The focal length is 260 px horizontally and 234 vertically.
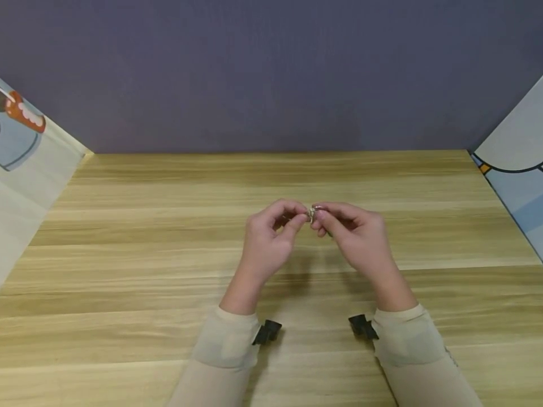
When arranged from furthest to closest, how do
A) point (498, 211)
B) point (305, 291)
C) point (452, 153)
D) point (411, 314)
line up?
1. point (452, 153)
2. point (498, 211)
3. point (305, 291)
4. point (411, 314)

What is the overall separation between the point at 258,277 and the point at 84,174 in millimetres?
570

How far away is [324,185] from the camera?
62.1 cm

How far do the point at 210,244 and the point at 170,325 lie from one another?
0.16 m

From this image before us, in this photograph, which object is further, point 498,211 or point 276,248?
point 498,211

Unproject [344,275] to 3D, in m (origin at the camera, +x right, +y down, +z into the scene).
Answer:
(0.135, 0.150, 0.481)

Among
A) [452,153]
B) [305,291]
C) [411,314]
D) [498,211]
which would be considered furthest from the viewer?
[452,153]

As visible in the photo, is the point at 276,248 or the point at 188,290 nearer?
the point at 276,248

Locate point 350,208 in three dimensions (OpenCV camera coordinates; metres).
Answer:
(0.105, 0.007, 0.344)

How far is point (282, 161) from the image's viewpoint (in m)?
0.70

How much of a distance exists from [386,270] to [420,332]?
85 millimetres

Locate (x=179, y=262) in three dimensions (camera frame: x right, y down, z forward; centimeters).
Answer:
(-17.1, 12.3, 51.1)

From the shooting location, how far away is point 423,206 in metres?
0.57

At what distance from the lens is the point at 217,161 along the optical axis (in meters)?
0.70

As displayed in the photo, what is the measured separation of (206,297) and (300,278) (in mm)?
168

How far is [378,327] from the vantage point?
1.097 feet

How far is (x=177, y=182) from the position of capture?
25.21 inches

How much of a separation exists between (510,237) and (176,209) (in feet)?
2.33

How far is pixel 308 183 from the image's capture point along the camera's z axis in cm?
62.8

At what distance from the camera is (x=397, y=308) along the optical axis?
320 mm

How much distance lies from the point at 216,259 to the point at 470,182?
62.0cm

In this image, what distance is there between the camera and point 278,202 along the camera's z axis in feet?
1.17

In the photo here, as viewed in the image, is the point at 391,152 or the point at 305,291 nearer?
the point at 305,291
